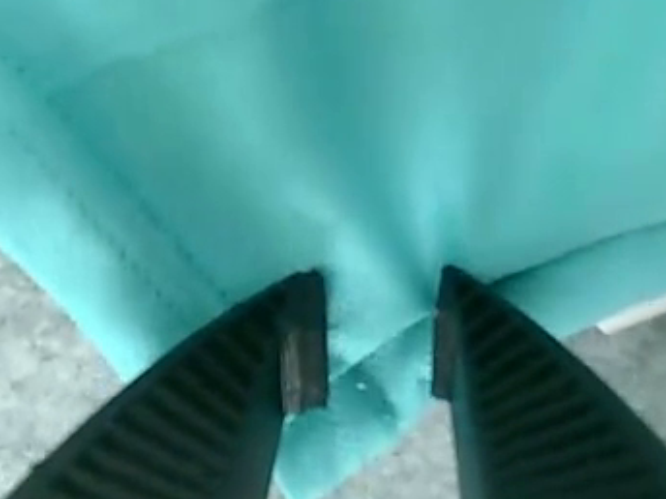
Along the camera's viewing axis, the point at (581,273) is 13.1 centimetres out.
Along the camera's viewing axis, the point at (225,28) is 11.7 centimetres out.
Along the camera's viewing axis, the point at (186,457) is 9.8 centimetres out.
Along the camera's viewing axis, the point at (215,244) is 13.1 centimetres out.
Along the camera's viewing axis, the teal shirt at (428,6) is 11.7 centimetres out.
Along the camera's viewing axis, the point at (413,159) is 12.6 centimetres out.
